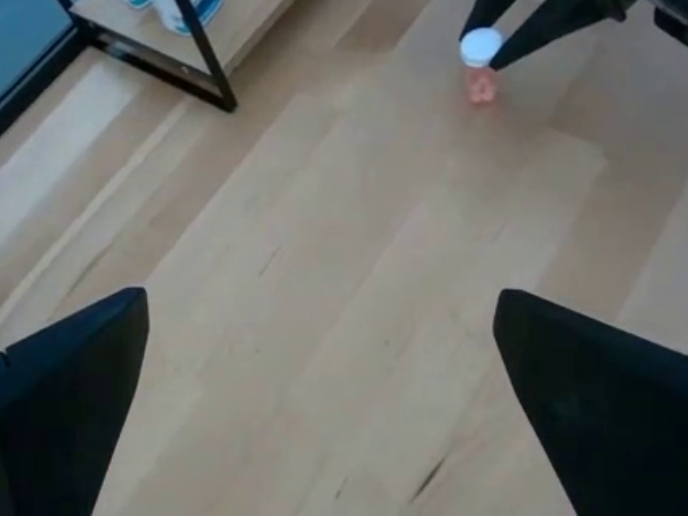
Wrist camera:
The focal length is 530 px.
With the camera held level facing north, which way from centre lies the small pink plastic bottle at column 481, row 44, west or east? Format: JSON
=> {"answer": "east"}
Viewing this image upside down (turned, not mirrored), which side of the small pink plastic bottle at column 481, row 44 is the white bottle at column 208, row 0 on, right or left? Format: JSON
=> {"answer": "right"}
